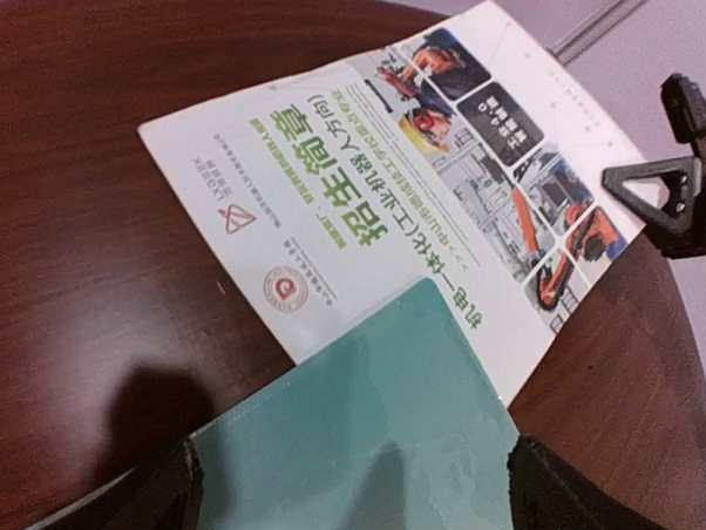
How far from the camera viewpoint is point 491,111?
0.779ft

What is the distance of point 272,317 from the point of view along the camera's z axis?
0.451 feet

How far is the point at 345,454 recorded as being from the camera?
0.431 feet

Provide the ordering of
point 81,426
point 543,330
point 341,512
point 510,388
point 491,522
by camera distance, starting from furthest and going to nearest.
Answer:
point 543,330 → point 510,388 → point 491,522 → point 341,512 → point 81,426

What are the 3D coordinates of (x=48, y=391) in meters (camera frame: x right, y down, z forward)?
(-0.092, 0.039, 0.092)

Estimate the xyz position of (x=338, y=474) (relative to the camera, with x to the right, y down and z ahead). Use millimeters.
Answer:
(-5, 74, 128)

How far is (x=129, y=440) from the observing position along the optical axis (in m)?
0.100

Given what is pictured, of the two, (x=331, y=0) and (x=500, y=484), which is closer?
(x=500, y=484)

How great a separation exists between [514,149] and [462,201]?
0.208ft

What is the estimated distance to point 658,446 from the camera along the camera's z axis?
0.256m

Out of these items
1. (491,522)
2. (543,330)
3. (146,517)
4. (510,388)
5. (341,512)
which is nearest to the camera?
(146,517)

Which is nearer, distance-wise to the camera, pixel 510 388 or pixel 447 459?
pixel 447 459

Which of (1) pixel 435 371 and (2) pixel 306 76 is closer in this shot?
(1) pixel 435 371

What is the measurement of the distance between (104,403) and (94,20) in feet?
0.550

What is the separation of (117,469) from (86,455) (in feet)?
0.035

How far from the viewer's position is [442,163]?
0.212 metres

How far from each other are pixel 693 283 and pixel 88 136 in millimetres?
635

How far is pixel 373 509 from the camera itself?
0.129m

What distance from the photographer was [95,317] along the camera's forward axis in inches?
4.22

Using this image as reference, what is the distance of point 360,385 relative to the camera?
0.144 metres

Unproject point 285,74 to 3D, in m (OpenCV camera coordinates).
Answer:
(-0.033, -0.094, 0.180)

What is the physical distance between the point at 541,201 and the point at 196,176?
198 millimetres

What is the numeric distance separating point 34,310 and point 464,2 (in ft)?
1.415
